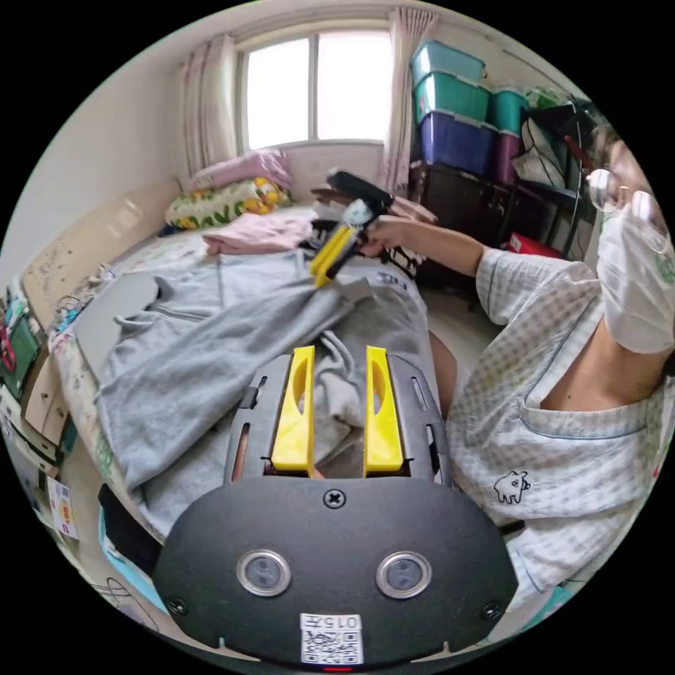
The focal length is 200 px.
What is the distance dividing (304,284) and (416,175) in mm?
1938

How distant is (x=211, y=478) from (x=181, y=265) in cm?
132.9

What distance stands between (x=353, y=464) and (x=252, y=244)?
1108mm

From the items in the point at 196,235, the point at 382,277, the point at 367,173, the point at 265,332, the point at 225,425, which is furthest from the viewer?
the point at 367,173

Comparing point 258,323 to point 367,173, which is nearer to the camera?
point 258,323

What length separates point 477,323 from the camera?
1851 mm

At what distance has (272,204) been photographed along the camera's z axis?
6.447 ft

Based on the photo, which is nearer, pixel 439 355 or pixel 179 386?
pixel 179 386

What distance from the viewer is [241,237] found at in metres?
0.961

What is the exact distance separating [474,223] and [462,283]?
0.763 meters

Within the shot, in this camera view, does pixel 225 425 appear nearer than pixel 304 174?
Yes

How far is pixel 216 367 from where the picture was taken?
16.44 inches

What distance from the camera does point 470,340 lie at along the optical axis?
66.06 inches

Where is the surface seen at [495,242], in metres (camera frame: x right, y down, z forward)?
(1.607, -1.031, 1.490)

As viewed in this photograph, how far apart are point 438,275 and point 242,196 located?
2406mm

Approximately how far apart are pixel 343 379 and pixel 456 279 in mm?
2367

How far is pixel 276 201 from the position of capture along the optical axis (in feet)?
6.582

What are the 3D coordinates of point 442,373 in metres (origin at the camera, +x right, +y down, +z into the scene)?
(0.511, 0.148, 0.892)

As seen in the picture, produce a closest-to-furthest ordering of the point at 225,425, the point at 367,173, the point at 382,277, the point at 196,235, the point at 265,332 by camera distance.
the point at 225,425
the point at 265,332
the point at 382,277
the point at 196,235
the point at 367,173

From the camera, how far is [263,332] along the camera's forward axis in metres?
0.487

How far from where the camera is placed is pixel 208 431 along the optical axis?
0.332 metres

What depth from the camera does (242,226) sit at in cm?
105.6

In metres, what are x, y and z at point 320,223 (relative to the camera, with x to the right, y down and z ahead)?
(-0.097, -0.626, 0.925)
